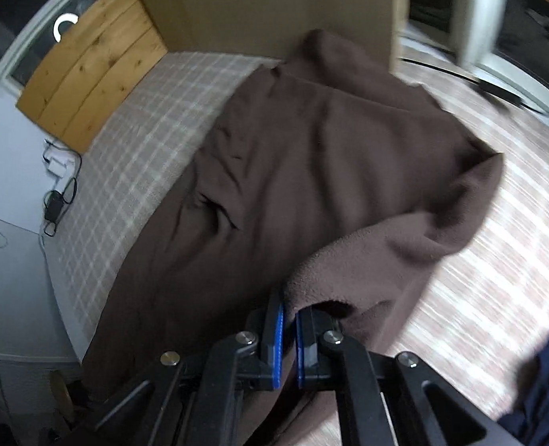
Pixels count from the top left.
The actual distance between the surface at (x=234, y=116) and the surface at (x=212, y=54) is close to 25 cm.
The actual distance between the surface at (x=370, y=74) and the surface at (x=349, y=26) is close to 7 cm.
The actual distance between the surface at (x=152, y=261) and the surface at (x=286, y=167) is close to 18 cm.
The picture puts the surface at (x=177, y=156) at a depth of 31 cm.
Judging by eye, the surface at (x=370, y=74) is 22 cm from the camera.
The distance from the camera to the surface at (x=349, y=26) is 21 cm.
